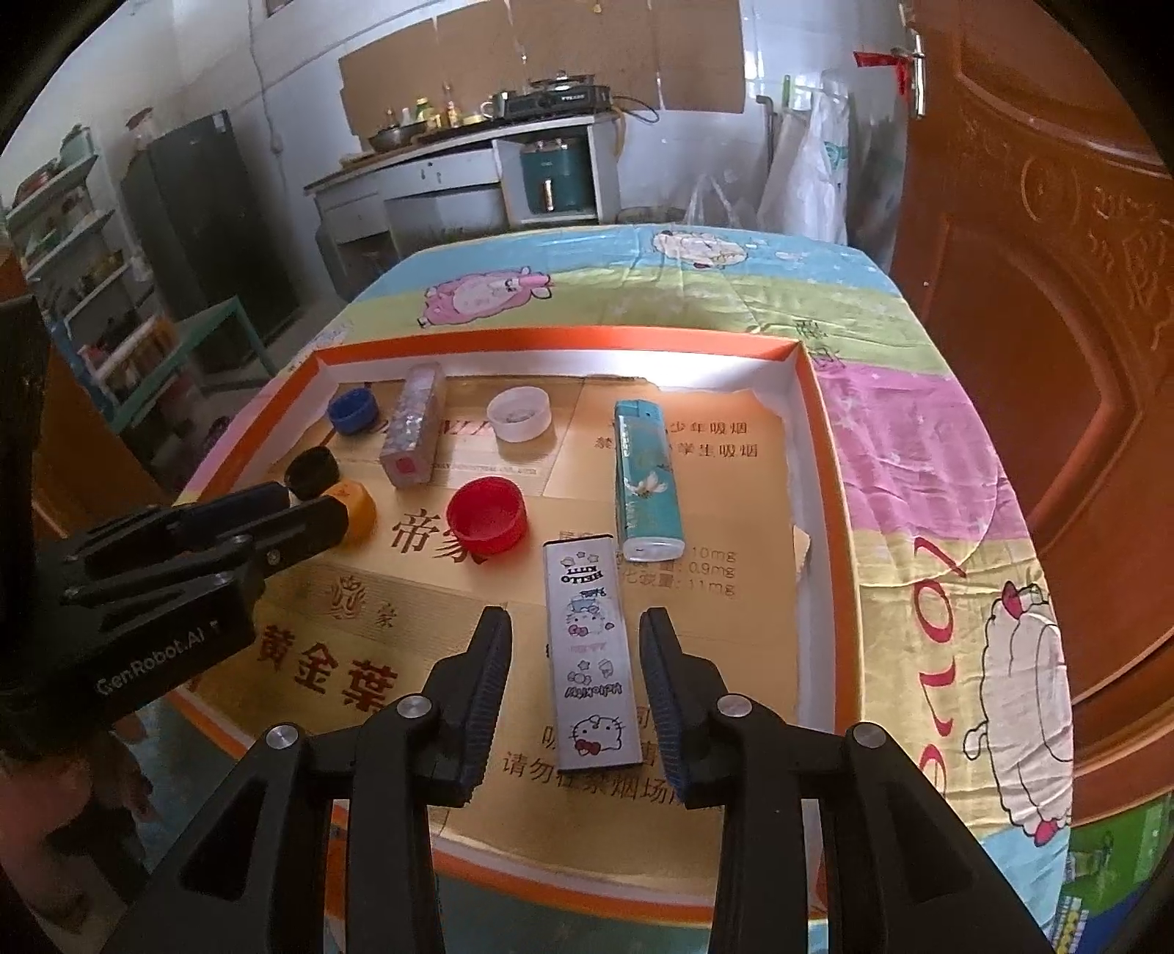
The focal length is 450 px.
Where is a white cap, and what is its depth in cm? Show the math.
Location: (519, 412)
Endpoints: (489, 420), (550, 408)
Size in pixels = √((550 - 489)² + (420 - 408)²) = 62 px
Actual size ≈ 3.0 cm
Depth = focal length × actual size / size in pixels = 450 × 3.0 / 62 = 21.8 cm
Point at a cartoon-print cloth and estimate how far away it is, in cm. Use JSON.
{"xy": [902, 405], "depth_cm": 20.5}
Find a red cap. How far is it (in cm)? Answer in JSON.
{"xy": [486, 511], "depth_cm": 17.5}
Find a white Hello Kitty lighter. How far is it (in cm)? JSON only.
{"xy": [596, 733], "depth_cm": 11.7}
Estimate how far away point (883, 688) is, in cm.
12.0
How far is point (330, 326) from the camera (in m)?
0.373
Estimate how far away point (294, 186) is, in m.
1.677
